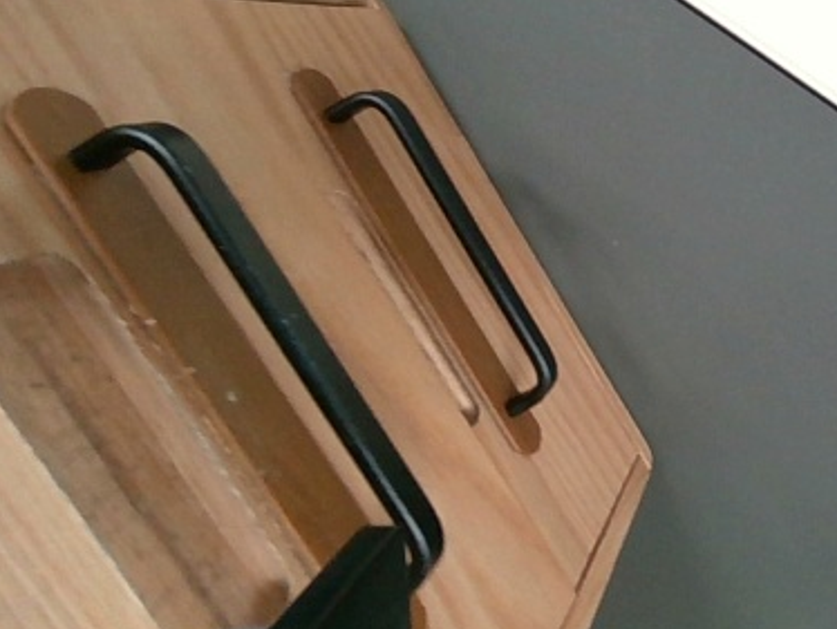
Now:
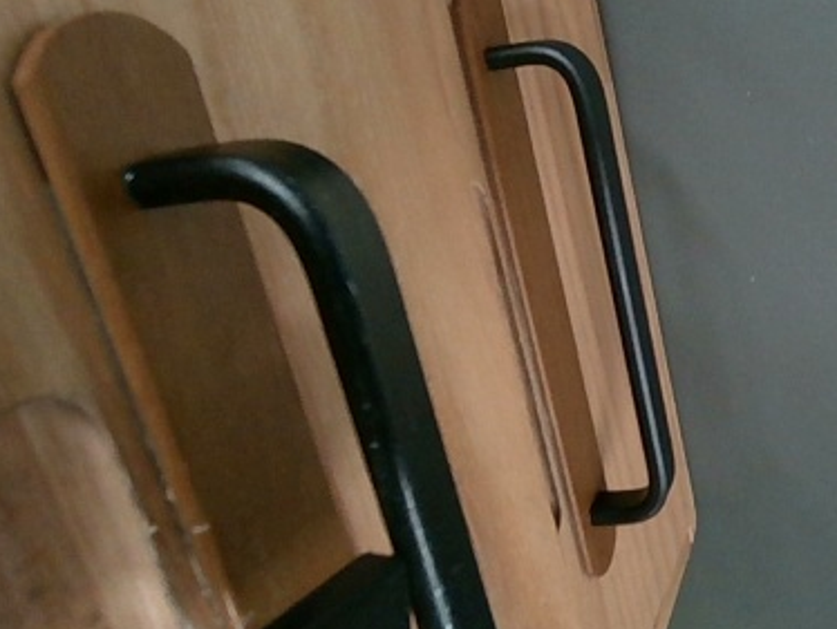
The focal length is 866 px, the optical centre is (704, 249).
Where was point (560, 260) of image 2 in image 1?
[431, 242]
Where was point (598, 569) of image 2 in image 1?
[526, 449]
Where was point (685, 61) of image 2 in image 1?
[506, 101]
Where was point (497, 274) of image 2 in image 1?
[373, 245]
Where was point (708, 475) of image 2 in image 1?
[646, 411]
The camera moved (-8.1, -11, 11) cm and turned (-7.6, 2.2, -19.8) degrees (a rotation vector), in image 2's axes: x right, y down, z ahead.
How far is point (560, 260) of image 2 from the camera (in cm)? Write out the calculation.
Same point in image 1: (431, 242)
Lens distortion: small
Corrected for the turn = (431, 242) rotated by (7.6, -2.2, 19.8) degrees = (429, 27)
Parallax in y = 27 - 260 = -233 px
Pixels from centre = 27 - 249 = -222 px
Depth = (focal length · move down - pixels from centre · move ahead) / parallax = (866 · (-11) - (-222) · 11) / (-233) = (-9526 - (-2442)) / (-233) = -7084 / (-233) = 30.4 cm
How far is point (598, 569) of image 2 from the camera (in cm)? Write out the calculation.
Same point in image 1: (526, 449)
Lens distortion: small
Corrected for the turn = (526, 449) rotated by (7.6, -2.2, 19.8) degrees = (457, 258)
Parallax in y = 258 - 569 = -311 px
Pixels from centre = 258 - 249 = 9 px
Depth = (focal length · move down - pixels from centre · move ahead) / parallax = (866 · (-11) - 9 · 11) / (-311) = (-9526 - 99) / (-311) = -9625 / (-311) = 30.9 cm
